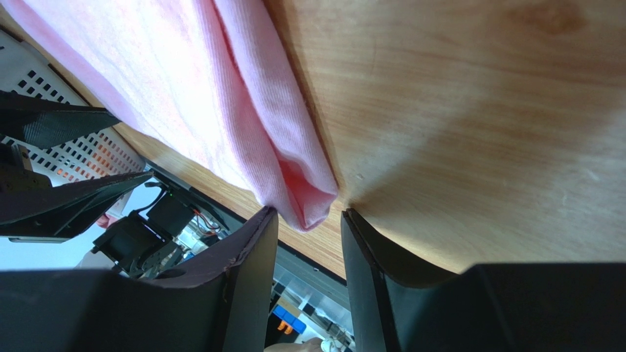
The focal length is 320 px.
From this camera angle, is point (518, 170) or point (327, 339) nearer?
point (518, 170)

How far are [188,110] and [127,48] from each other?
0.04 meters

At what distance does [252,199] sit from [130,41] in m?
0.16

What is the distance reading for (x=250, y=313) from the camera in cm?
8.4

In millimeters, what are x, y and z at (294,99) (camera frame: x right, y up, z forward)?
(-4, 23, 95)

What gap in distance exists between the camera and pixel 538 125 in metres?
0.06

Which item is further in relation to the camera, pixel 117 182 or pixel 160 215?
pixel 160 215

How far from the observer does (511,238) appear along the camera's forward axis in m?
0.09

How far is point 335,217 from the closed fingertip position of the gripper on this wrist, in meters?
0.03

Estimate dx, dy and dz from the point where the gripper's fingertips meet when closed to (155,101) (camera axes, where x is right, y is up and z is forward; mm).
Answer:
(-78, 55, 11)

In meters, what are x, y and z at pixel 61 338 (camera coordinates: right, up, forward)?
(-0.024, -0.016, 0.030)

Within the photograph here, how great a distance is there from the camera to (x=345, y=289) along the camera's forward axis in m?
0.33

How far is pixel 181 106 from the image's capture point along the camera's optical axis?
14.1 cm

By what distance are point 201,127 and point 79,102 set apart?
352mm

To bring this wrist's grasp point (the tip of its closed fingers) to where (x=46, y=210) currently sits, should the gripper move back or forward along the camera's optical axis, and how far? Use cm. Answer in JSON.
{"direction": "forward", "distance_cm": 5.6}

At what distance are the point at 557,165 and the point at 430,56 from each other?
0.110 ft

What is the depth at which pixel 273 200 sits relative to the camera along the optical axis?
5.28 inches

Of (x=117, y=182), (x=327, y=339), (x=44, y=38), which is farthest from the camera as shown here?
(x=327, y=339)

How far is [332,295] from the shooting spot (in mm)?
399

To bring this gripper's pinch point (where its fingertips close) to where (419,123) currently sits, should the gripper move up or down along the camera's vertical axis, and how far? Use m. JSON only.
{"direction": "up", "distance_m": 0.030}

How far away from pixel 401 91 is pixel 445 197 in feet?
0.13

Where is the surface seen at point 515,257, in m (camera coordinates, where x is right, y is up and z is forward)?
(0.063, -0.025, 0.096)

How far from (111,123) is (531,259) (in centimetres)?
31.1

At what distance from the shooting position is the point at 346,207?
5.89 inches

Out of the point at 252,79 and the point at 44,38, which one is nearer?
the point at 252,79

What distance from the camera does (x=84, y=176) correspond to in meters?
0.43

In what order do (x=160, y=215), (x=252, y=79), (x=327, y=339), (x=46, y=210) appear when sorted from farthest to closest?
(x=327, y=339) → (x=160, y=215) → (x=46, y=210) → (x=252, y=79)
